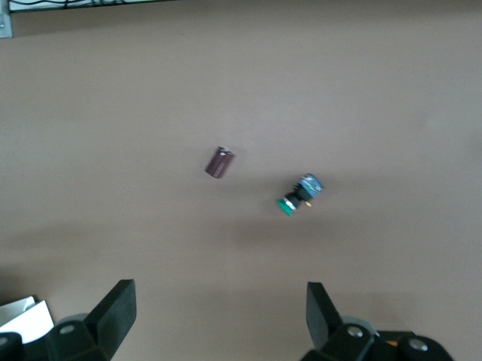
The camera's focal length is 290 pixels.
Query: What's the minimum gripper opening that fits around the purple cylinder? Give it in metres. Leave out the unit.
Result: 0.033
Query: real length of the purple cylinder? Give it in metres. Leave out the unit.
Result: 0.055
Query: distance from camera to the green button? Give it in metres. Leave out the unit.
Result: 0.498
